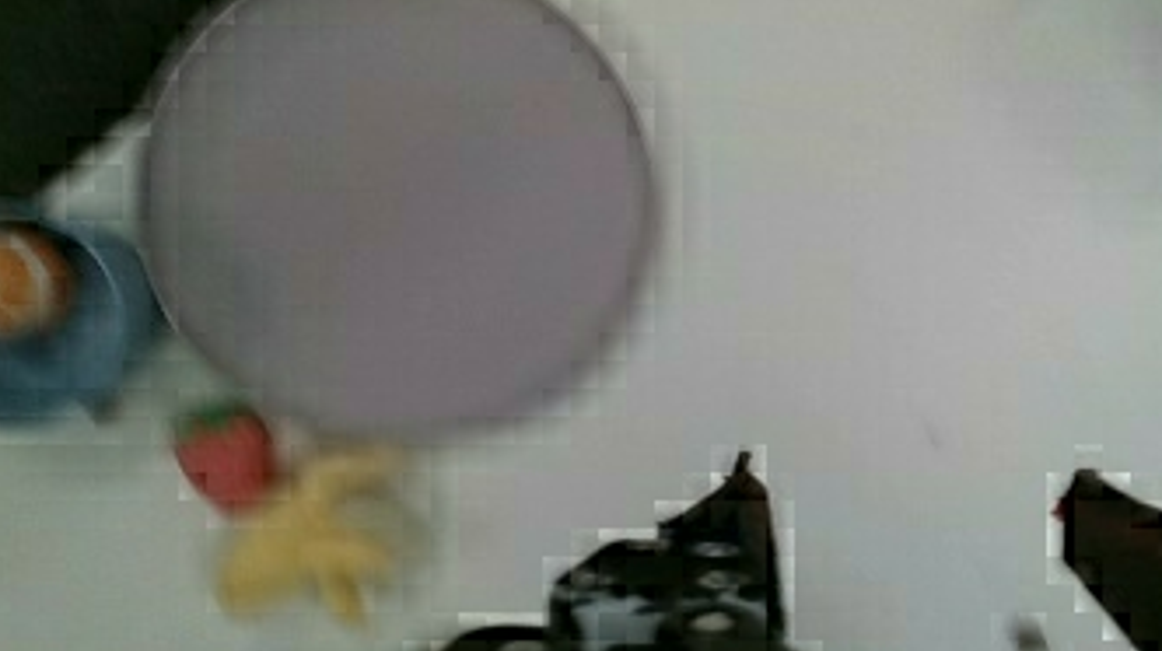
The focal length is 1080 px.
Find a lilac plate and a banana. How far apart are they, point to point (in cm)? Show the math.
Lilac plate: pixel (390, 190), depth: about 51.7 cm
Banana: pixel (313, 533), depth: about 52.7 cm
Offset across the image: about 17.1 cm
Depth offset = 52.7 - 51.7 = 1.0 cm
Straight-line distance = sqrt(offset across the image^2 + depth offset^2) = sqrt(17.1^2 + 1.0^2) = 17.1 cm
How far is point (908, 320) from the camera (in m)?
0.550
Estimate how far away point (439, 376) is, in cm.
52.6
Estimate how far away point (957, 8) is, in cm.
55.7
